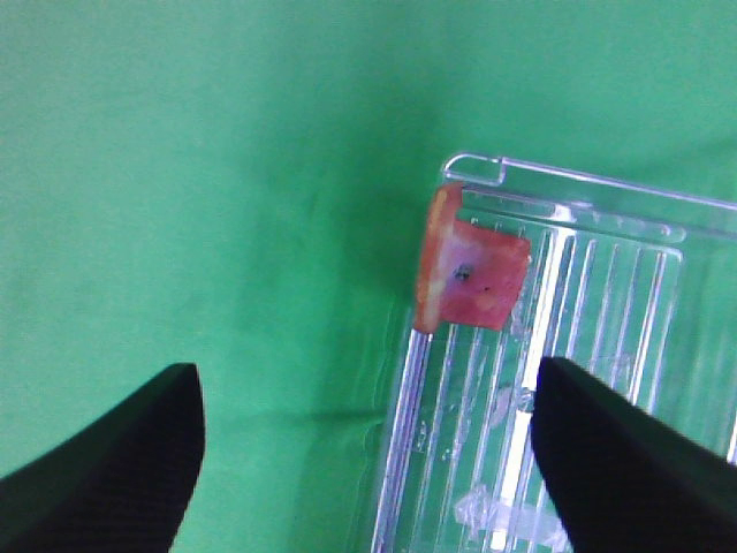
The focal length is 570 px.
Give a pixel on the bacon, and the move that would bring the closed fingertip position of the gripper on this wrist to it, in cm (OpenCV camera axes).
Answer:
[472, 283], offset (4.6, -1.8, 12.3)

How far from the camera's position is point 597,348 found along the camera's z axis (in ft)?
0.85

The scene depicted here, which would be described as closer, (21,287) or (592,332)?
(21,287)

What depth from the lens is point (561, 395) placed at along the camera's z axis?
106 mm

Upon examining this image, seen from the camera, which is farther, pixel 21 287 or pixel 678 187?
pixel 678 187

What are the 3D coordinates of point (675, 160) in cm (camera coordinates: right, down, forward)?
(13.9, -4.1, 25.7)

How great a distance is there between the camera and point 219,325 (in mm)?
237

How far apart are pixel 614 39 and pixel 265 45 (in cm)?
15.0

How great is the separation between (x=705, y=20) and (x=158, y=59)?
0.24m

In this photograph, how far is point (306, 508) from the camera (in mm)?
248

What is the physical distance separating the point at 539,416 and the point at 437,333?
0.430ft

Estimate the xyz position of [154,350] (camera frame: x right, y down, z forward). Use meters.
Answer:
(-0.087, 0.041, 0.235)

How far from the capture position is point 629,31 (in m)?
0.25

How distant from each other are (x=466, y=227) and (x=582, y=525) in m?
0.15

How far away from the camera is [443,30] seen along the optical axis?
0.790ft

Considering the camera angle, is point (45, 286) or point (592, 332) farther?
point (592, 332)

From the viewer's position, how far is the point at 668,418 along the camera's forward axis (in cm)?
25.5

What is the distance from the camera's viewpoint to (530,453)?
25.6cm
